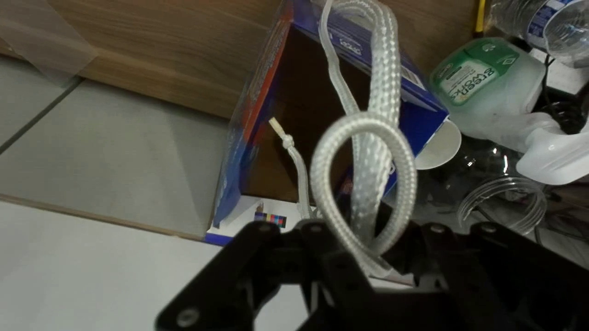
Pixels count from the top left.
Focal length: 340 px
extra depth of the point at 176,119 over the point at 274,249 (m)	0.437
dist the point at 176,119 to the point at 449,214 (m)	0.500
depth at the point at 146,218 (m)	0.397
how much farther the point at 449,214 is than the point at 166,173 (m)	0.144
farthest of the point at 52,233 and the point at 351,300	point at 52,233
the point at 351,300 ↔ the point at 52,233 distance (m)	0.371
